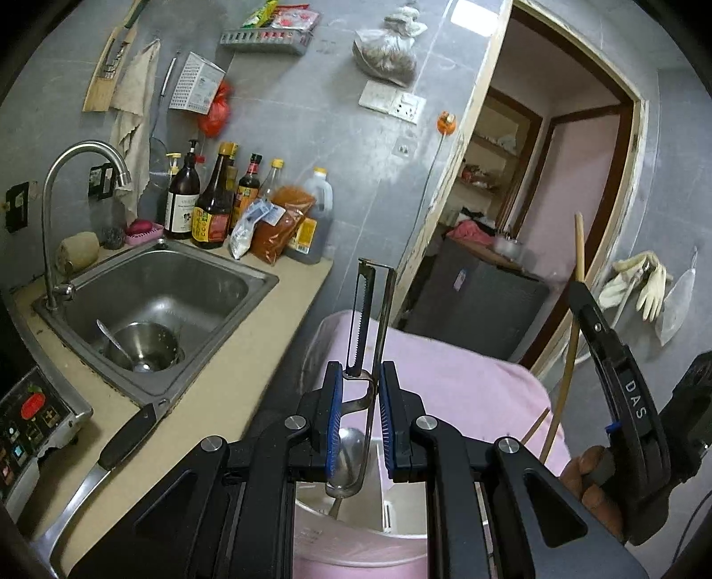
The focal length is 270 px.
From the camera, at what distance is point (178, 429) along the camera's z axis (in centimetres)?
21.9

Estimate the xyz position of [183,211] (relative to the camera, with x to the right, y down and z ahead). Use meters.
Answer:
(-0.437, -0.223, 0.560)

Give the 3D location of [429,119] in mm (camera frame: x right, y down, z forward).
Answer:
(198, -500, 616)

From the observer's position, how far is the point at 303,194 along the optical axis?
654mm

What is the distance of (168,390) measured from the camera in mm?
249

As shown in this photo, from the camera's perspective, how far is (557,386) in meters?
0.92

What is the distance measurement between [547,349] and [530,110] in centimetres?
184.8

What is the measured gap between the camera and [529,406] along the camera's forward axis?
0.44 metres

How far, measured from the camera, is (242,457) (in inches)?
2.56

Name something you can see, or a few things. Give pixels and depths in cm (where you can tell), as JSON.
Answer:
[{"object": "sunken sink", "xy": [263, 279], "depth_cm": 57.2}, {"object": "knife", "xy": [125, 439]}]

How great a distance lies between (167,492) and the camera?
4.3 centimetres

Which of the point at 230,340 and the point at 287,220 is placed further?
the point at 287,220

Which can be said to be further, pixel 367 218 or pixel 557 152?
pixel 557 152

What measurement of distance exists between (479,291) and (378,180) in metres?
0.76

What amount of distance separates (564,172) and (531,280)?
832 mm

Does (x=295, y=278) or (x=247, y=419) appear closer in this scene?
(x=247, y=419)

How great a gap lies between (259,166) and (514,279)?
1.18 metres

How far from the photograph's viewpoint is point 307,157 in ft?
2.25
